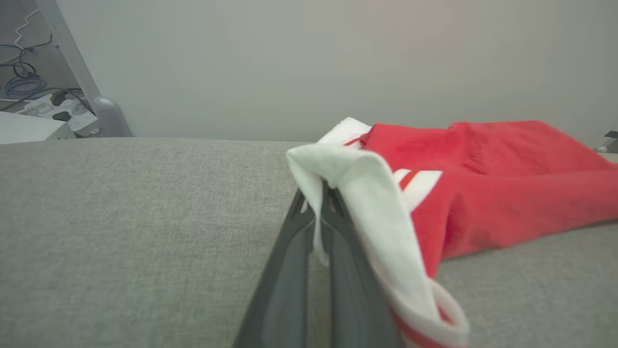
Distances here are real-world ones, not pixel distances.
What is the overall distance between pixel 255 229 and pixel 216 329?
0.179ft

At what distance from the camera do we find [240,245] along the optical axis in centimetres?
13.8

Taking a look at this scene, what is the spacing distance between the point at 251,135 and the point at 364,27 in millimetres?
268

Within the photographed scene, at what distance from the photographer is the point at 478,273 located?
0.15 m

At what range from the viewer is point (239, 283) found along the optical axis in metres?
0.12

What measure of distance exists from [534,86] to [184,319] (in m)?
0.61

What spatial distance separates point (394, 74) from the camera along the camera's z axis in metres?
0.39

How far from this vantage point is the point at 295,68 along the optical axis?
37.2 centimetres

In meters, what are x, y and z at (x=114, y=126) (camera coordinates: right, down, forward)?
(-0.359, -0.073, 0.426)

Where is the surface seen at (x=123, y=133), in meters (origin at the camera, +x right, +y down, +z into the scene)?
(-0.350, -0.061, 0.438)

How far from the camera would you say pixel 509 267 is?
155 mm

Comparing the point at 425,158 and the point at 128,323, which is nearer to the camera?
the point at 128,323

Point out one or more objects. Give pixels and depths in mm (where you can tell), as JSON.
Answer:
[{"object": "white sleeve", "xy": [367, 203]}, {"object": "plain pale wall", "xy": [289, 62], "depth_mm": 364}]

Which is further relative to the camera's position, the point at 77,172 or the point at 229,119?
the point at 229,119

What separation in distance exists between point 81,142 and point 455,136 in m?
0.34

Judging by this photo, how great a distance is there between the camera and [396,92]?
411 millimetres

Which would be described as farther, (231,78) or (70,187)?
(231,78)

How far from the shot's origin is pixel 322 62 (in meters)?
0.37
